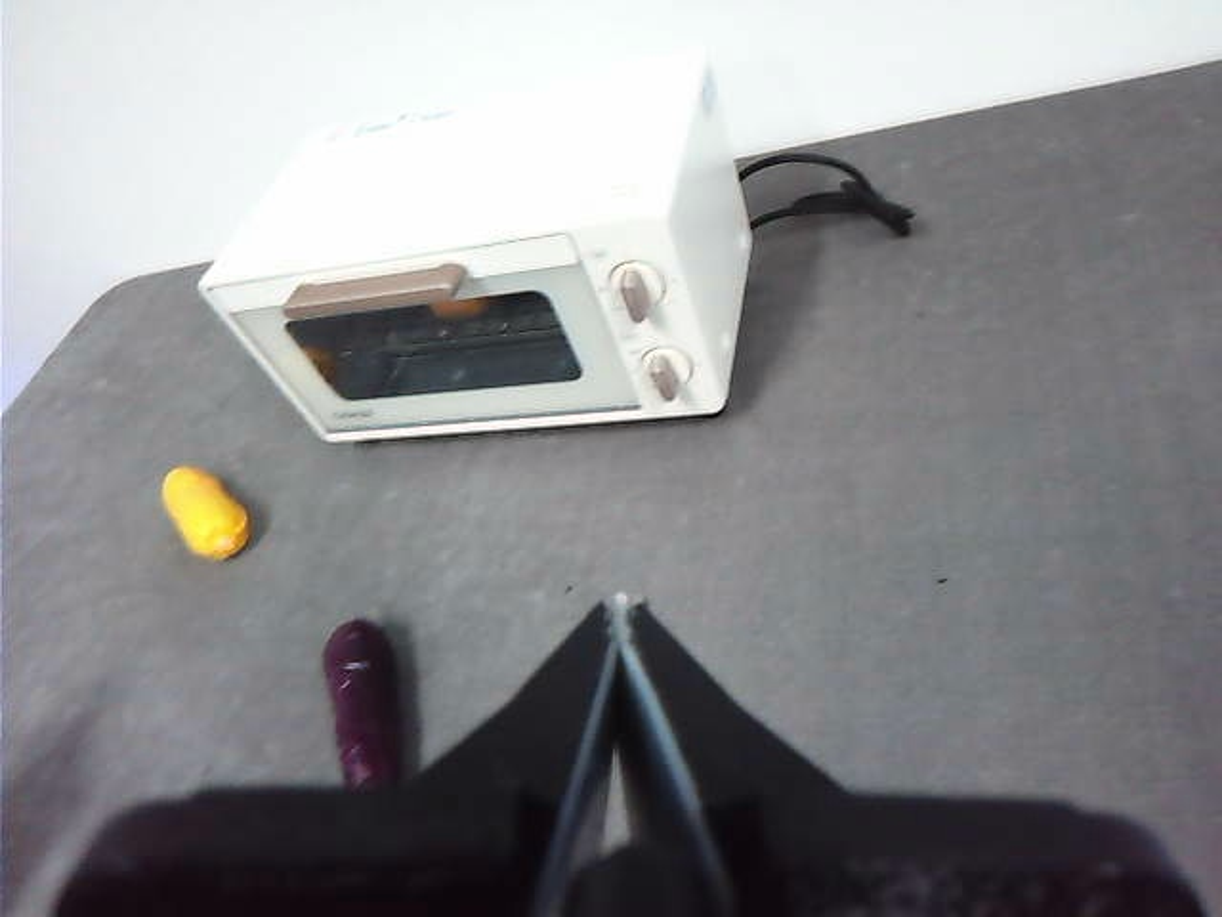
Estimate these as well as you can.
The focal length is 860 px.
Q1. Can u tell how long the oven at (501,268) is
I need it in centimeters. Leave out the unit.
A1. 40.4

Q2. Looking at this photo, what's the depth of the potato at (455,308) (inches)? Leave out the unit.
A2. 23.7

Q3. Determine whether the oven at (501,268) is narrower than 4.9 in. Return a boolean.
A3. False

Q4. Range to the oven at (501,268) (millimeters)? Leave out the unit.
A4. 563

